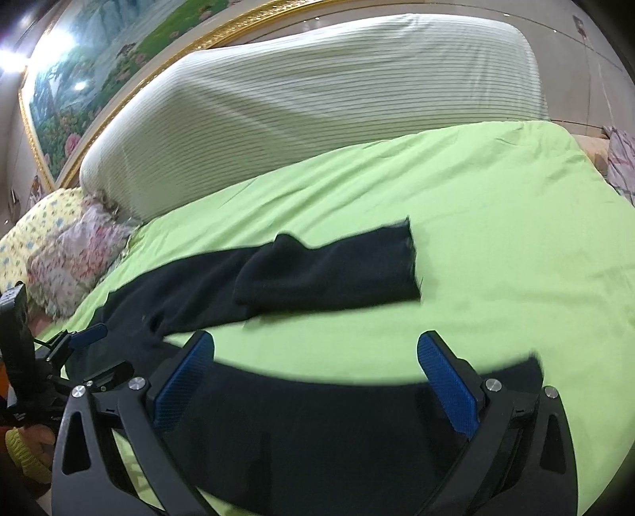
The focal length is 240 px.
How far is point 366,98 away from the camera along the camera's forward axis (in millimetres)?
351

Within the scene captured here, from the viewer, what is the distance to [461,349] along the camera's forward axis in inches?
5.54

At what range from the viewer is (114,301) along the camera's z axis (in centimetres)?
38.5

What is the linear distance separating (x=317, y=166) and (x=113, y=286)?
544 mm

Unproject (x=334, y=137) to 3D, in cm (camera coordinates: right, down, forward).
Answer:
(3.4, -22.8, 39.8)

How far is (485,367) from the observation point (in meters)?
0.123

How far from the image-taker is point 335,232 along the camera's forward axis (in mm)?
291

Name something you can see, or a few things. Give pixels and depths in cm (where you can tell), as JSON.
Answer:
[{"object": "tall cream ribbed-fabric headboard", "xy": [318, 91], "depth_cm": 35.3}, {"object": "gold-framed landscape painting", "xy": [79, 79]}, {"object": "floral quilt", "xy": [76, 258]}, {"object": "lime-green cotton sheet", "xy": [496, 222], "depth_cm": 20.8}]

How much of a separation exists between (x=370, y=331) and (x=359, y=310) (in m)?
0.023

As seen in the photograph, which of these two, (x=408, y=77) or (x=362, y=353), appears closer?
(x=362, y=353)

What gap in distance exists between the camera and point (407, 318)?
179mm

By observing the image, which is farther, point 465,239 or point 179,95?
point 179,95

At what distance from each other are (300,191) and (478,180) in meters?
0.269

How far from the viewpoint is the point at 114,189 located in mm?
518

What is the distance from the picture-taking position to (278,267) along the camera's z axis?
9.74 inches

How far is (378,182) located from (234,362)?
0.291 m

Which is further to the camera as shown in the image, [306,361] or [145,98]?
[145,98]

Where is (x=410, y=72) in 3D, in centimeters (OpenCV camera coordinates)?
(16.9, -34.2, 31.1)
